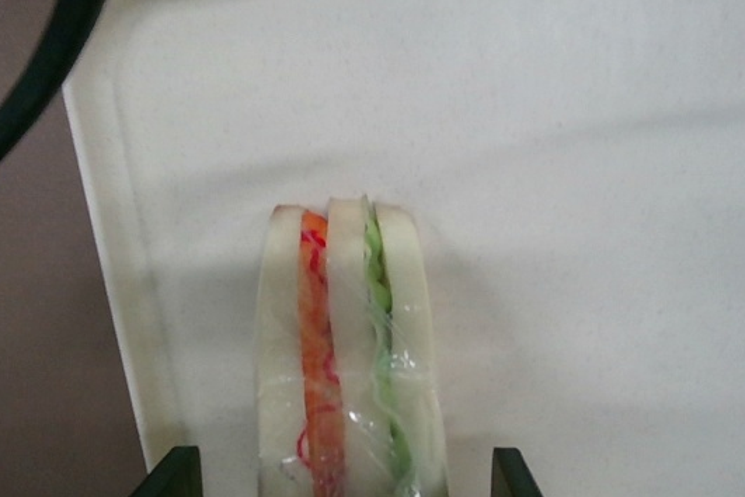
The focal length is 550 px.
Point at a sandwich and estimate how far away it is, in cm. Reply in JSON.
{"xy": [347, 406], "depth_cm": 14.1}
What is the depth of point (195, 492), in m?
0.148
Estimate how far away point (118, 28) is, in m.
0.179
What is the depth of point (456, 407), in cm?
19.6
